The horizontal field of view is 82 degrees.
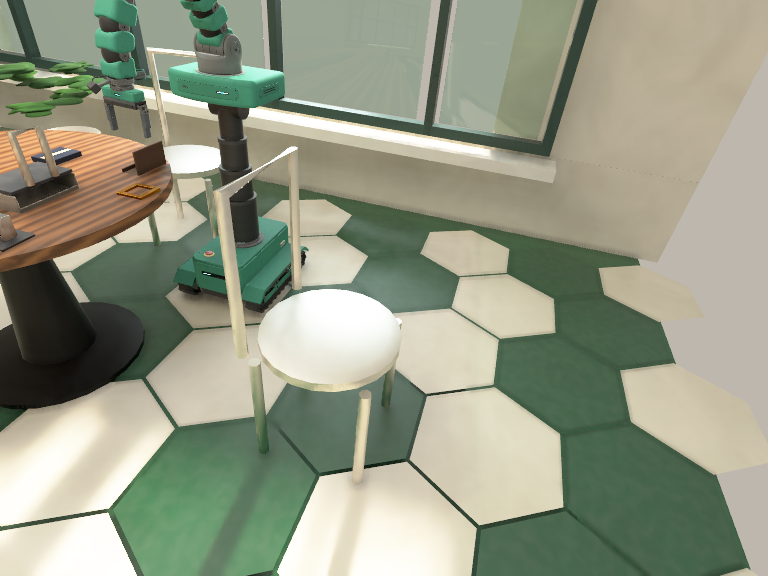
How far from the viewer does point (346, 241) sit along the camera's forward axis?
2.773m

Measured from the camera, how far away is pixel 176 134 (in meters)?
3.405

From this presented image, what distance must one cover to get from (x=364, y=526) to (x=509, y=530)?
452 millimetres

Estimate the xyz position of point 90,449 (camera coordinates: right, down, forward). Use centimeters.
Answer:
(-97.7, 53.7, 148.1)

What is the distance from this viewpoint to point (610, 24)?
7.576 ft

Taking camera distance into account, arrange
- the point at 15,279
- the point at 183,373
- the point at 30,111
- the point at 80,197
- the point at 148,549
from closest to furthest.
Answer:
the point at 148,549 < the point at 80,197 < the point at 15,279 < the point at 183,373 < the point at 30,111

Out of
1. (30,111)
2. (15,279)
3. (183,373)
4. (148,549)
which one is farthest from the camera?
(30,111)

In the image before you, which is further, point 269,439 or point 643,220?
point 643,220

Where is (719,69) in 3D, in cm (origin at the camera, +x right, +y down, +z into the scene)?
(172.1, -112.1, 228.4)

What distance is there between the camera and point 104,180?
4.807 ft

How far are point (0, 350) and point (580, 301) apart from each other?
268.0cm

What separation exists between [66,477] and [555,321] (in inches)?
83.67

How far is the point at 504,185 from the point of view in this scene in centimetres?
291.3

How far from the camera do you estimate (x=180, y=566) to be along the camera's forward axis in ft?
4.016

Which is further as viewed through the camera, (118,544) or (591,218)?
(591,218)

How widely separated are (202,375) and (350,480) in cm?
74.6

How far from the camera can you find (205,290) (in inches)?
83.60

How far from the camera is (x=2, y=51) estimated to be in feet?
10.746

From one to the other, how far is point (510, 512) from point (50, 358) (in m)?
1.752

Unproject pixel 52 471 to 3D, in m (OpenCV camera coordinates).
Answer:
(-1.049, 0.581, 1.409)

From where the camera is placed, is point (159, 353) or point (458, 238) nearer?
point (159, 353)

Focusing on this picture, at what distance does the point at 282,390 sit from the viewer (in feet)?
5.797

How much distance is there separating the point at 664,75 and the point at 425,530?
251.8 centimetres
